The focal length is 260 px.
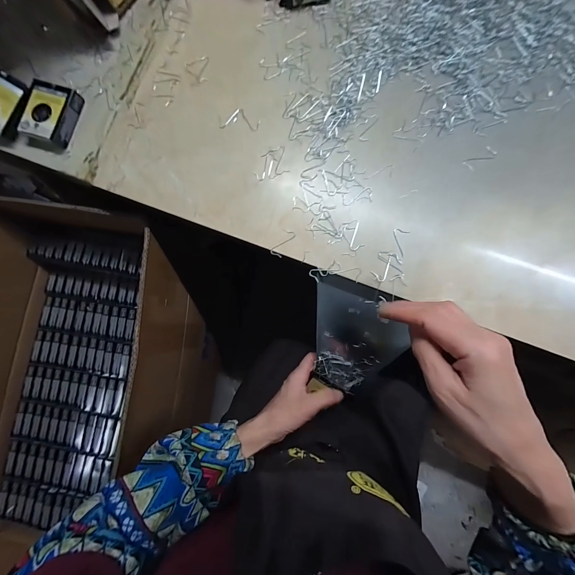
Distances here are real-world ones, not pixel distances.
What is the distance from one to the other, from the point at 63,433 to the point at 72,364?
0.438 ft

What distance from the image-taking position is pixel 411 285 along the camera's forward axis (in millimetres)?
288

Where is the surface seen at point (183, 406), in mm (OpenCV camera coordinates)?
(-209, 238, 525)

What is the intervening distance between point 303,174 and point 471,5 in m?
0.29

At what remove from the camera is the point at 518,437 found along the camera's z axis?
0.17m

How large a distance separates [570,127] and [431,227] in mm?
188

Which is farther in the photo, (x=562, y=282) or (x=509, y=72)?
(x=509, y=72)

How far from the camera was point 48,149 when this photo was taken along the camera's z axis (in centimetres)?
33.9

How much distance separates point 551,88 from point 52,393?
0.94 m

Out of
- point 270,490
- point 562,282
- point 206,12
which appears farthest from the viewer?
point 206,12

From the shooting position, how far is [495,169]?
11.67 inches

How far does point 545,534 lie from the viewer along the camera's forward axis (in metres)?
0.19

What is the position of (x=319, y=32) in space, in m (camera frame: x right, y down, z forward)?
(0.041, -0.321, 0.330)

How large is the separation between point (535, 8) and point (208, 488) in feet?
2.15

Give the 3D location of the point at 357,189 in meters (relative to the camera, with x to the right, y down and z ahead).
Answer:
(0.081, -0.114, 0.305)

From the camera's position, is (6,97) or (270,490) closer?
(270,490)

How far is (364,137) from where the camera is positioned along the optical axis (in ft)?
1.02

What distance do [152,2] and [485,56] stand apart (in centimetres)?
43.2

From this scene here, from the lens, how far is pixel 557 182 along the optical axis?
28.8cm

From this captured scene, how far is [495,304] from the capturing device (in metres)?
0.28

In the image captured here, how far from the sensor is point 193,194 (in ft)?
1.06

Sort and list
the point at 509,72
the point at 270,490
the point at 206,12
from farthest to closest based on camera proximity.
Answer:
the point at 206,12 → the point at 509,72 → the point at 270,490
